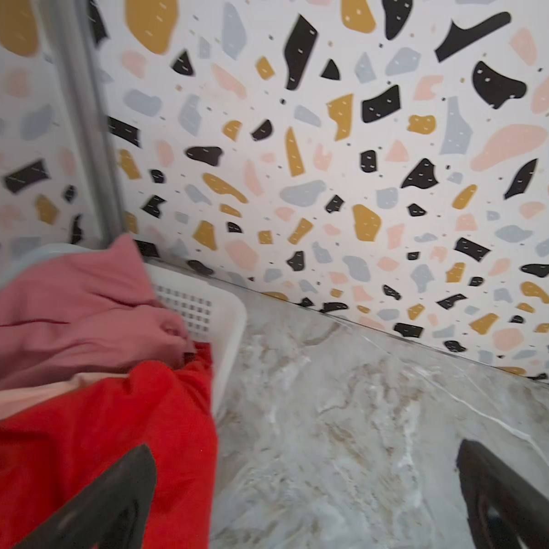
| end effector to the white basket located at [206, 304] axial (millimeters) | 280 |
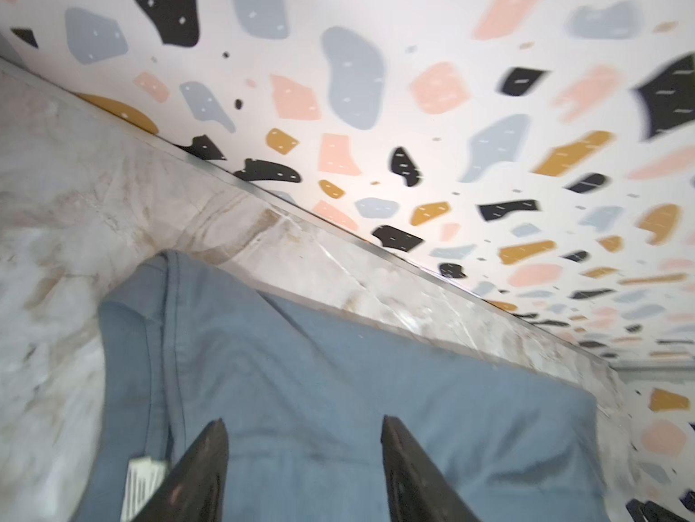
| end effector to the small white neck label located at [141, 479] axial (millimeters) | 33 |
